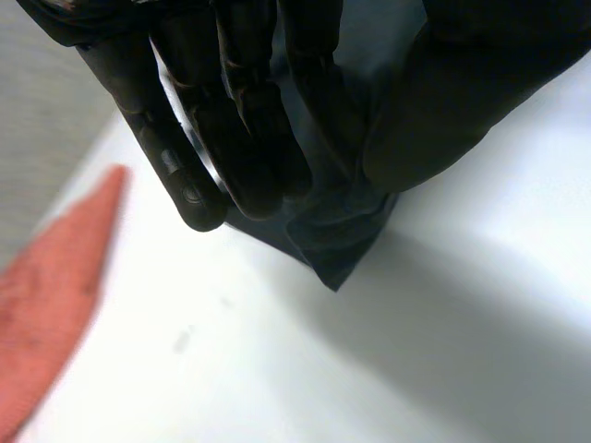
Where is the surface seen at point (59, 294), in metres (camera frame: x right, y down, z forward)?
(-0.280, 0.083, 0.425)

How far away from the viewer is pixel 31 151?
65.4cm

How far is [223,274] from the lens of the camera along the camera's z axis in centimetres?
31.6

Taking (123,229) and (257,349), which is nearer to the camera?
(257,349)

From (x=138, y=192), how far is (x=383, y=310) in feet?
1.215

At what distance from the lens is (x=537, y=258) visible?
7.87 inches

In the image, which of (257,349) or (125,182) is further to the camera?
(125,182)

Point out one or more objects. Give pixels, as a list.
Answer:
- shorts [336,232]

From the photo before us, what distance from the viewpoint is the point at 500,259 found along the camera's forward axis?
20.9 centimetres

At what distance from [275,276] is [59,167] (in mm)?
612

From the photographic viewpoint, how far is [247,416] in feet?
0.809

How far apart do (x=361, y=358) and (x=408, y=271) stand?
0.062 m

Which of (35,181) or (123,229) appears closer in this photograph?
(123,229)

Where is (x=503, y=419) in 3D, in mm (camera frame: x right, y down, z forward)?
(102, 96, 177)

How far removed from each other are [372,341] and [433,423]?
5.3 centimetres

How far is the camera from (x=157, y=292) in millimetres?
355

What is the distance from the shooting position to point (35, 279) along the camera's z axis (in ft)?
1.509

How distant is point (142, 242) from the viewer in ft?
1.344
